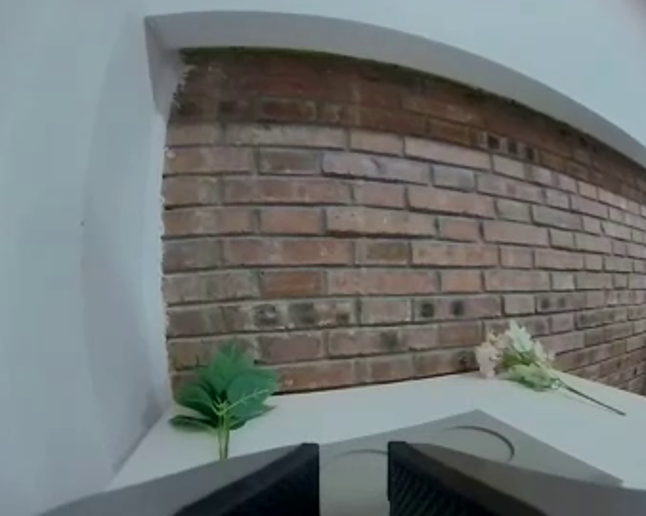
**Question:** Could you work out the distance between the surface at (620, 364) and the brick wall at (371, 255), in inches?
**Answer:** Best guess: 40.5 in.

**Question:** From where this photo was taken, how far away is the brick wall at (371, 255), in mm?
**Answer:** Roughly 557 mm from the viewpoint.

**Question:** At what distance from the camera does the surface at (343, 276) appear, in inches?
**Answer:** It's about 21.3 in away.

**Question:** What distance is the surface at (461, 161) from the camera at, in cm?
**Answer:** It's 62.2 cm away.

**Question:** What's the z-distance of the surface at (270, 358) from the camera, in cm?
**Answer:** About 50.1 cm.

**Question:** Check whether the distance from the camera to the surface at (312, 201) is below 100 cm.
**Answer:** Yes.

